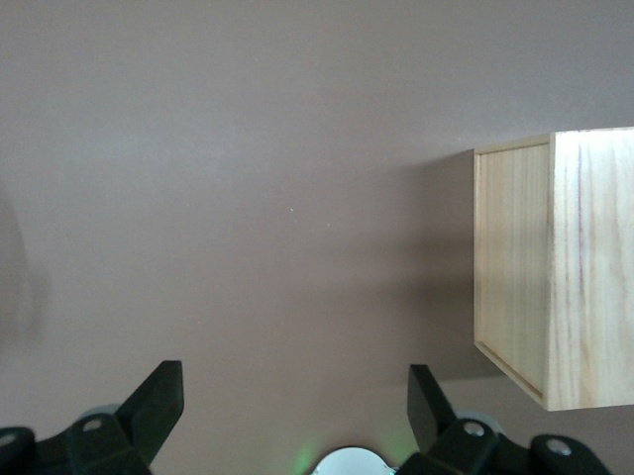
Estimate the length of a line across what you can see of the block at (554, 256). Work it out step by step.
Real size ≈ 33.7 cm
Endpoints: (554, 133), (554, 409)
Apparent size = 409 - 133 = 276 px
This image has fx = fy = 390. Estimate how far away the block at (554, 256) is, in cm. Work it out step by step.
Distance = focal length × real size / apparent size = 390 × 33.7 / 276 = 47.6 cm
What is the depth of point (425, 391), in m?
0.128
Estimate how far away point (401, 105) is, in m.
0.625
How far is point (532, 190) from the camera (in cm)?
48.6
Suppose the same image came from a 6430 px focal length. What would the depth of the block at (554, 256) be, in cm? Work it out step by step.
Distance = focal length × real size / apparent size = 6430 × 33.7 / 276 = 785.1 cm
